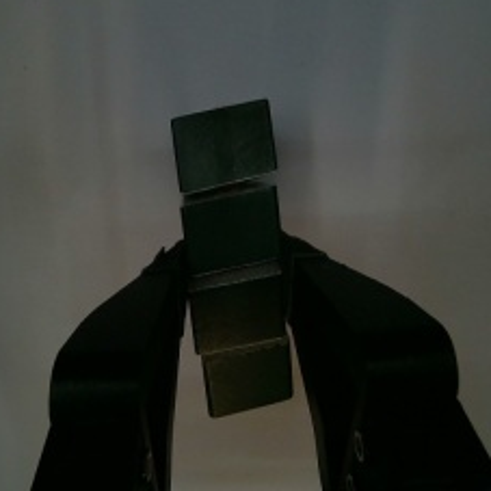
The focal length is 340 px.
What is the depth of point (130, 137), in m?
0.181
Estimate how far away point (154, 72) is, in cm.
17.4
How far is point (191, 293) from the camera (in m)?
0.120
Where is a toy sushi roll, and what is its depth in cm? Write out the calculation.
Position in the image: (226, 154)
Opposite edges: (175, 156), (273, 137)
Apparent size = √((273 - 175)² + (156 - 137)²) = 100 px
Actual size ≈ 3.5 cm
Depth = focal length · actual size / apparent size = 340 · 3.5 / 100 = 11.9 cm
